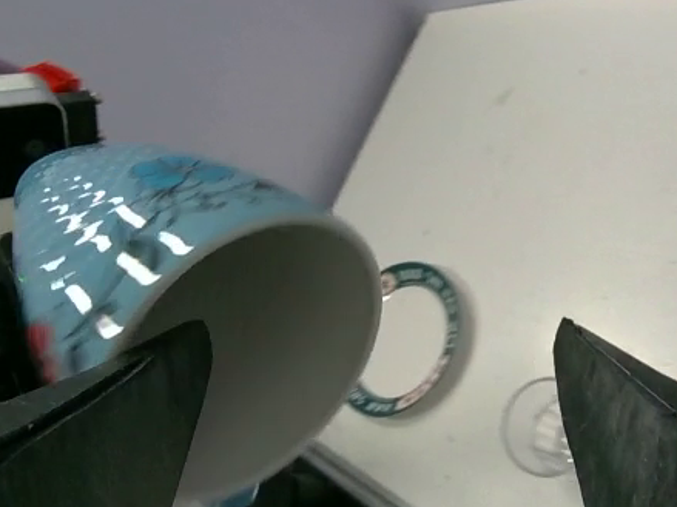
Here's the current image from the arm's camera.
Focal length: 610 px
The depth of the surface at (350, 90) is 101 centimetres.
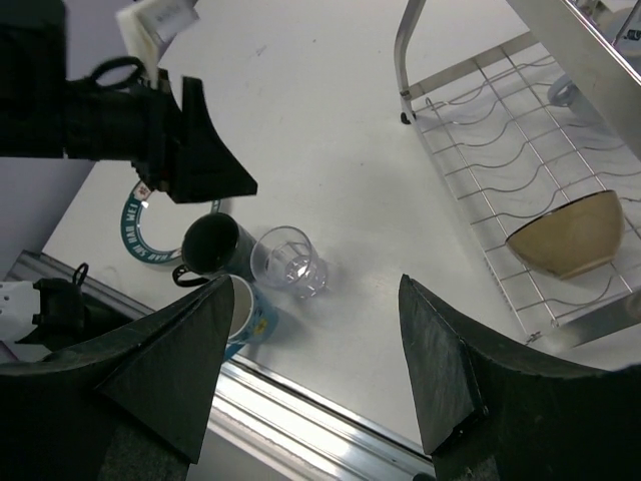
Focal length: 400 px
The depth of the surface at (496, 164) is 52 centimetres.
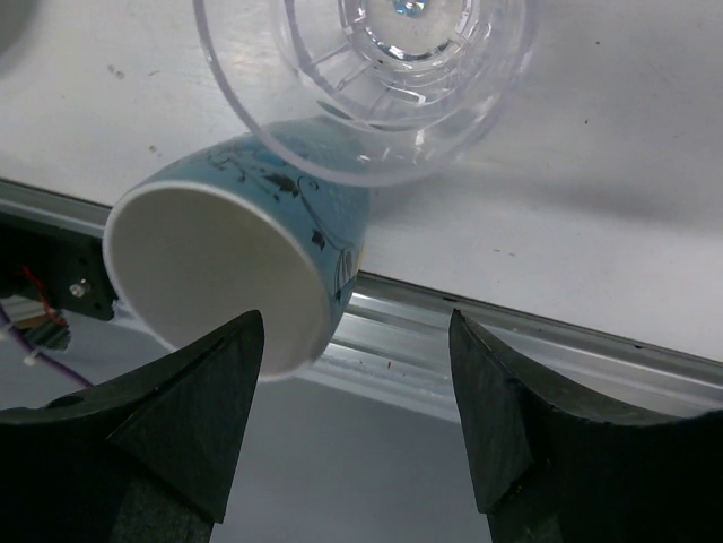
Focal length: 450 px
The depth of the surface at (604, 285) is 22 centimetres.
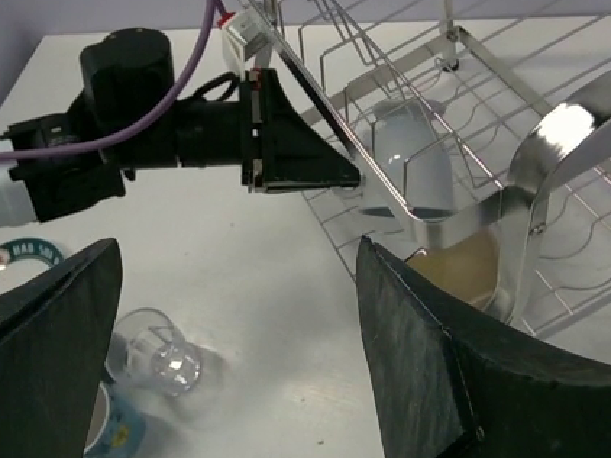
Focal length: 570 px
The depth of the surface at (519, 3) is 77 centimetres.
